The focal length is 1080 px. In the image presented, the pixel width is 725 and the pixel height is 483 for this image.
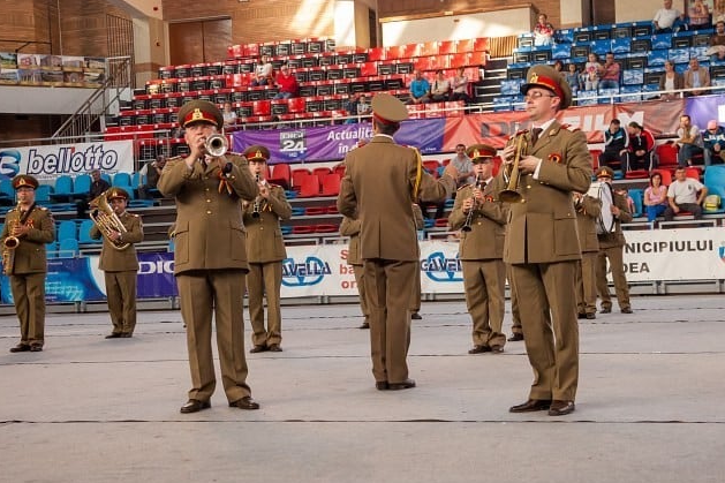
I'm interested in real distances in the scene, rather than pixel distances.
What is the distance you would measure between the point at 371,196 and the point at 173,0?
30724 mm

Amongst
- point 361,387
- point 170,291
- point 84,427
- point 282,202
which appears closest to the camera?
point 84,427

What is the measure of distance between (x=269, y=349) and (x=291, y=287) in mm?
9529

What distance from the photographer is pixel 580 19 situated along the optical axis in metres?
31.4

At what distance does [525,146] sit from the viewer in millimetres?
6687

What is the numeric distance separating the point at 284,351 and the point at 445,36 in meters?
24.9

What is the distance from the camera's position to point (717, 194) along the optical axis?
68.4 ft

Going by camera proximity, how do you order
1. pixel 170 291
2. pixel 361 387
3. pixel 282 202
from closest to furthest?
pixel 361 387 < pixel 282 202 < pixel 170 291

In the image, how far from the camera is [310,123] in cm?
2712

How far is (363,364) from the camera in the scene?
967 cm

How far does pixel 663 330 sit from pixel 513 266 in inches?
225

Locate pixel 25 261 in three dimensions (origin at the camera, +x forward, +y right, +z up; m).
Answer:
(13.58, -4.22, -0.25)

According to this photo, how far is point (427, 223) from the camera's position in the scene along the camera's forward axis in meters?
22.3

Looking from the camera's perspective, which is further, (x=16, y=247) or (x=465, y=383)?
(x=16, y=247)

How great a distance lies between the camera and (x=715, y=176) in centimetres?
2099

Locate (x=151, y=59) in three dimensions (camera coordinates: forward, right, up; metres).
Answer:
(36.48, -7.12, 6.15)

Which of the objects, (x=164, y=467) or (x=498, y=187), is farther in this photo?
(x=498, y=187)

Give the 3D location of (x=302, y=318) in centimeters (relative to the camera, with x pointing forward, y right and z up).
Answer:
(1657, -92, -119)

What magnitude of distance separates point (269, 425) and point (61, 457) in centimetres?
126

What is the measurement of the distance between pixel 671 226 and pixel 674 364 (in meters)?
10.9

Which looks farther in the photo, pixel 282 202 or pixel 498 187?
pixel 282 202

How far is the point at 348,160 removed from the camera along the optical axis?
832 centimetres

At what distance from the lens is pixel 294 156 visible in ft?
84.0
